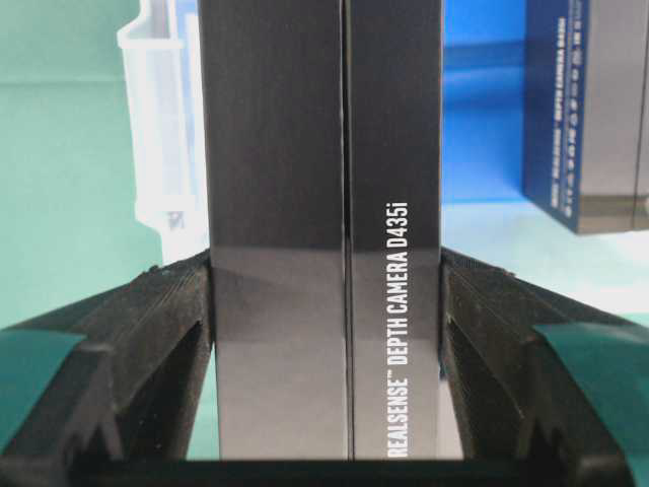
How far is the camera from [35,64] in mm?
414

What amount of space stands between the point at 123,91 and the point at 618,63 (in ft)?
0.980

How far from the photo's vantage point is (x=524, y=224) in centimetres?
43.3

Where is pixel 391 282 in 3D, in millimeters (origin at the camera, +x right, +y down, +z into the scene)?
(19, 11, 156)

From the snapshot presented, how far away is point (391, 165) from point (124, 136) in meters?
0.320

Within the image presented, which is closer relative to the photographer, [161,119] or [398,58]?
[398,58]

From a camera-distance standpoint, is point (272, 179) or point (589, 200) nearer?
point (272, 179)

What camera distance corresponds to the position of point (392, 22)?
14.4cm

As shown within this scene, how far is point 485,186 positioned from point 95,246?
0.897ft

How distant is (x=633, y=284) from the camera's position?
0.333 m

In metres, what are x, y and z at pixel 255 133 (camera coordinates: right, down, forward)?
(-0.014, -0.024, 0.149)

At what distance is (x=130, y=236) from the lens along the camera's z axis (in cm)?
45.3

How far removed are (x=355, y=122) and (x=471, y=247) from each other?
12.10 inches

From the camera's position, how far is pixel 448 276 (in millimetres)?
151

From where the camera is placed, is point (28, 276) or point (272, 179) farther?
point (28, 276)

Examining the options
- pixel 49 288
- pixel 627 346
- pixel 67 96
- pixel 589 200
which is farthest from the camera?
pixel 49 288

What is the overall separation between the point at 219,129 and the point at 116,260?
33.2 centimetres

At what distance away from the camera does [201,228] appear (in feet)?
0.983

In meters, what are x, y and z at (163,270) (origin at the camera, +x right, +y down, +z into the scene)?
(-0.034, 0.007, 0.145)

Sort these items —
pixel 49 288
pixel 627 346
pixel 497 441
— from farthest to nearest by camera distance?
1. pixel 49 288
2. pixel 497 441
3. pixel 627 346

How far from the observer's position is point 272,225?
15.3cm

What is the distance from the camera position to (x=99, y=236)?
45.1 centimetres

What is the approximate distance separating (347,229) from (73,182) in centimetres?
33.4
